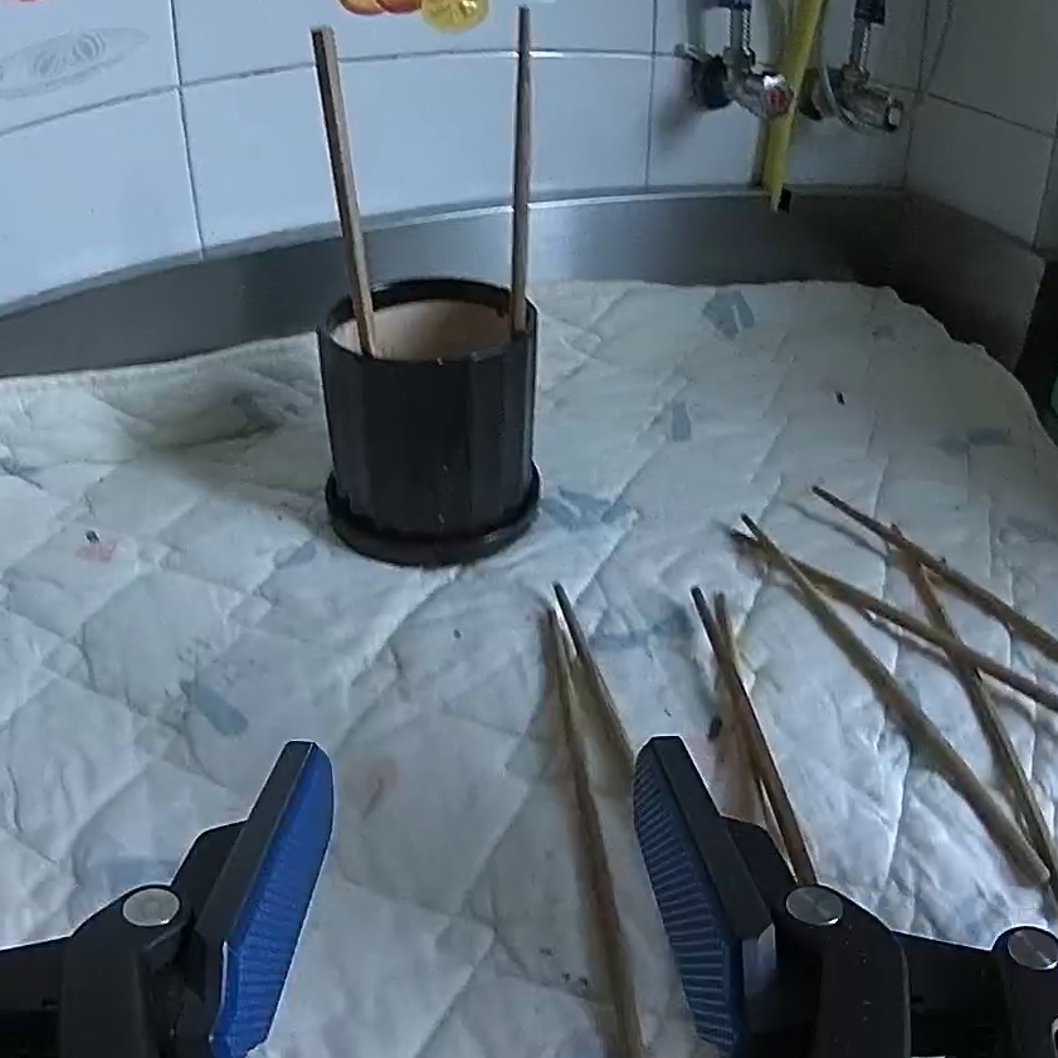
* **the dark round holder physical width (centimetres):** 10
* **distance from camera to the dark round holder (centimetres):** 33
